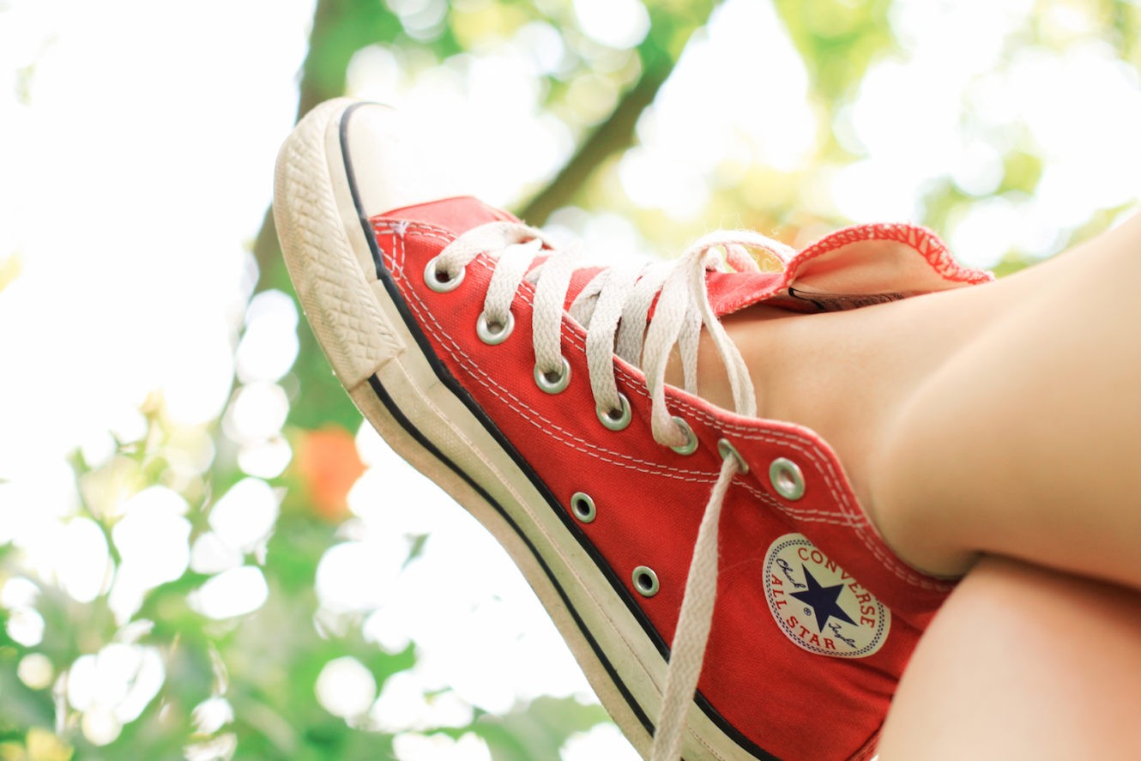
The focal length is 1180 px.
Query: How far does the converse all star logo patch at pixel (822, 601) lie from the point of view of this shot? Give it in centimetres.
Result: 36 cm
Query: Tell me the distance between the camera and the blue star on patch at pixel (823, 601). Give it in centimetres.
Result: 36 cm
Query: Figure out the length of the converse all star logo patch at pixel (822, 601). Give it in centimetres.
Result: 4 cm
